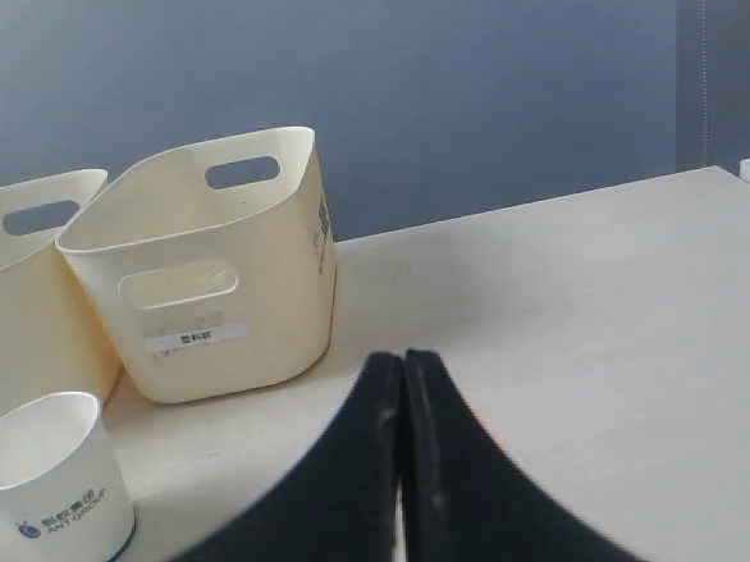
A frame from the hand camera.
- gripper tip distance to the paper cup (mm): 291
